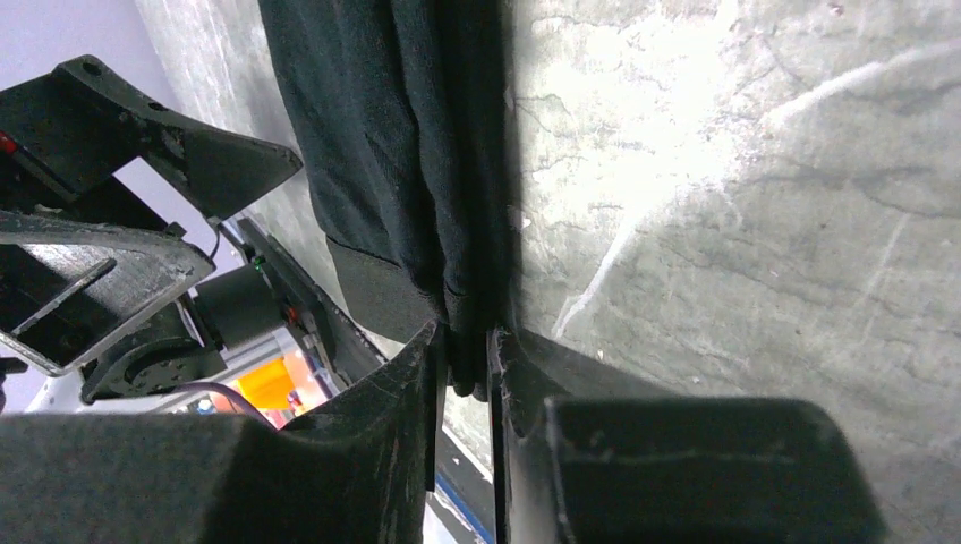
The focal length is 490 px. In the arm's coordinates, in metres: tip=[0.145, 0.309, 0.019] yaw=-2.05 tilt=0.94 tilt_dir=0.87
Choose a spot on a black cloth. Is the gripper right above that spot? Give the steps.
Black cloth: at (389, 65)
Spot straight below the gripper: (470, 331)
Error right in the picture ~ -0.016 m
Error up in the picture ~ 0.075 m
Picture right, in the arm's axes = (cos(yaw), sin(yaw)) = (cos(-2.05), sin(-2.05)) = (-0.461, -0.887)
Picture up, in the arm's axes = (-sin(yaw), cos(yaw)) = (0.887, -0.461)
Move = error right * picture right + error up * picture up = -0.016 * (-0.461, -0.887) + 0.075 * (0.887, -0.461) = (0.074, -0.020) m
Target = tip + move = (0.145, 0.309) + (0.074, -0.020) = (0.219, 0.289) m
Distance to move = sqrt(0.074**2 + (-0.020)**2) = 0.077 m
Lined up (within 0.02 m)? 0.077 >= 0.02, so no
